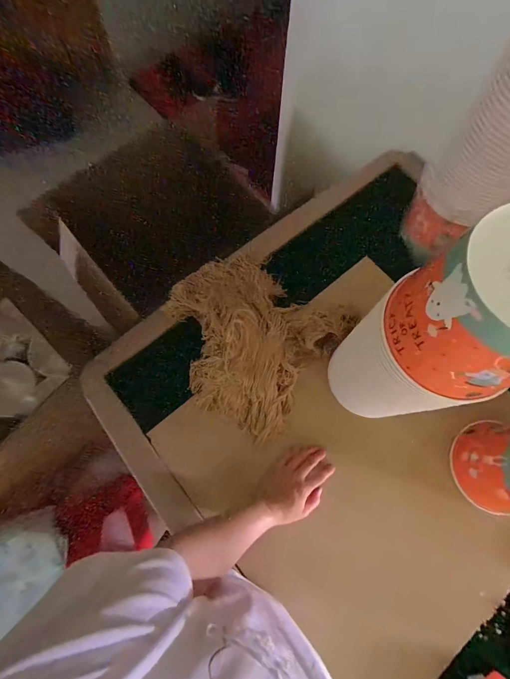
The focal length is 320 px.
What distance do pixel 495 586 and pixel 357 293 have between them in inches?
22.10

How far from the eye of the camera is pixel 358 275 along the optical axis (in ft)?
2.231

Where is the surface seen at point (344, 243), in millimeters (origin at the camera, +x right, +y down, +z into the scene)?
(197, -211, 700)

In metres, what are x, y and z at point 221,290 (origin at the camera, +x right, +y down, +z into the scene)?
(-0.068, -0.098, 0.640)

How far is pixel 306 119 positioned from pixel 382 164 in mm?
392

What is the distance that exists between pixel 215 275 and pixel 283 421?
32.5 cm

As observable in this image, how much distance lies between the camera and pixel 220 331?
57.2 cm

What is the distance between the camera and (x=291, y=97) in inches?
39.47

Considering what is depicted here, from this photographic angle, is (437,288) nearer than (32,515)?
Yes

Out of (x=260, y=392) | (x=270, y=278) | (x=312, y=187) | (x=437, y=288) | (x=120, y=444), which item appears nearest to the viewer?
(x=437, y=288)

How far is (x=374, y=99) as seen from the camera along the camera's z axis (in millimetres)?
1025

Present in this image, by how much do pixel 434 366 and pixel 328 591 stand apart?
1.669 feet

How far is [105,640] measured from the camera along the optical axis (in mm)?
204

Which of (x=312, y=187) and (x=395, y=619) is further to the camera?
(x=312, y=187)

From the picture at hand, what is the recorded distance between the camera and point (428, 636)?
52.6 centimetres

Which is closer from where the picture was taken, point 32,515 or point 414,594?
point 32,515

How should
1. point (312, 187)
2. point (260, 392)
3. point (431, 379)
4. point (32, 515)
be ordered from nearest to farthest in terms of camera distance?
1. point (431, 379)
2. point (32, 515)
3. point (260, 392)
4. point (312, 187)

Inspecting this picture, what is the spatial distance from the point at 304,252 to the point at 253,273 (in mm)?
122

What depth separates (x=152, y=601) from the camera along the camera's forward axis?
26.9 centimetres

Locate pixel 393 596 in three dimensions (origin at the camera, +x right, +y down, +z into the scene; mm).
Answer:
(244, 453, 561)

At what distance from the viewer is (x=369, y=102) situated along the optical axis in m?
1.034

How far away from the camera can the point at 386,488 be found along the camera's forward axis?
0.620 metres

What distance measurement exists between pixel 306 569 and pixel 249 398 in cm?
33.5
